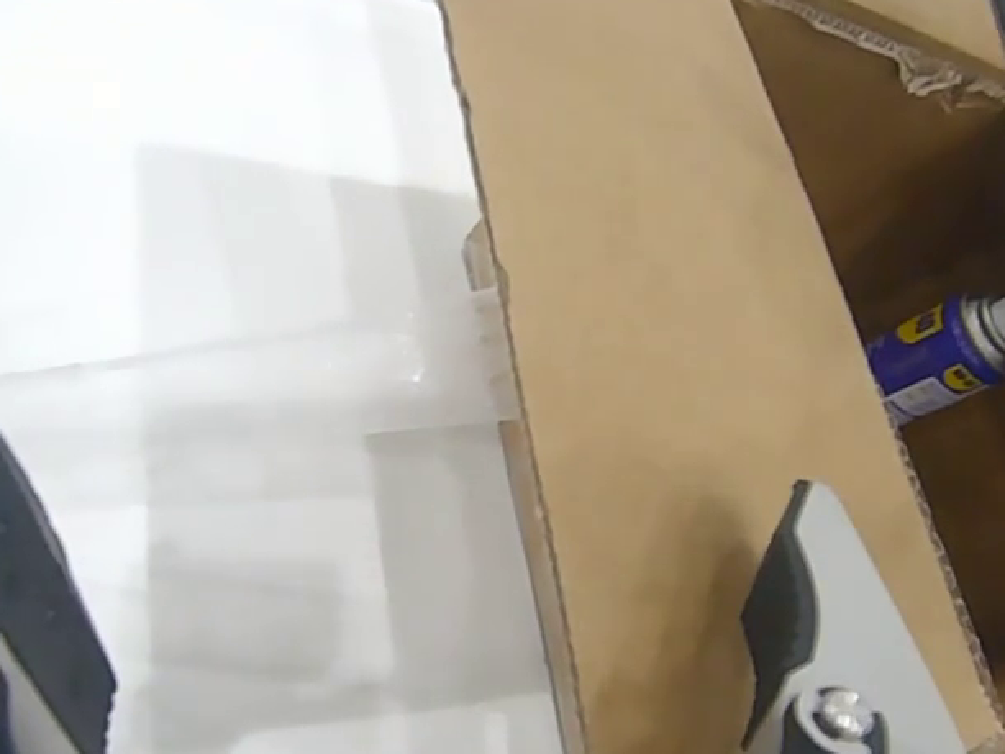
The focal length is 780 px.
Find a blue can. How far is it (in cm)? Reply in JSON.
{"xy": [956, 351], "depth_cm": 34.0}
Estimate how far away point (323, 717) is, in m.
0.27
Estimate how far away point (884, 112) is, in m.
0.31
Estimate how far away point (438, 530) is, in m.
0.31
